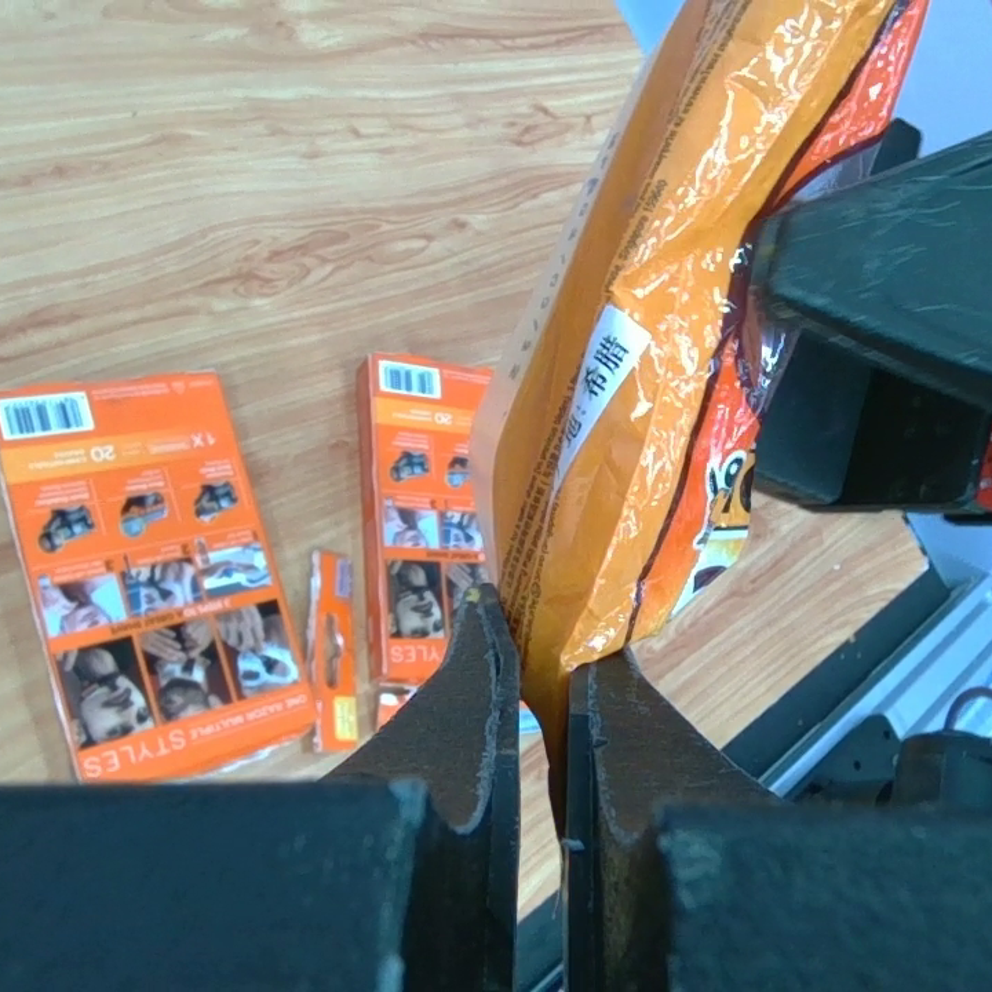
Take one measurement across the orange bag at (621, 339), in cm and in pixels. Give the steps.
Actual size: about 3.4 cm
Opposite edges: (531, 308), (766, 390)
Apparent size = sqrt((766 - 531)^2 + (390 - 308)^2) = 249 px
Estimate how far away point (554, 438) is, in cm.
11.4
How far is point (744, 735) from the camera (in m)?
0.570
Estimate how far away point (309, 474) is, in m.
0.467
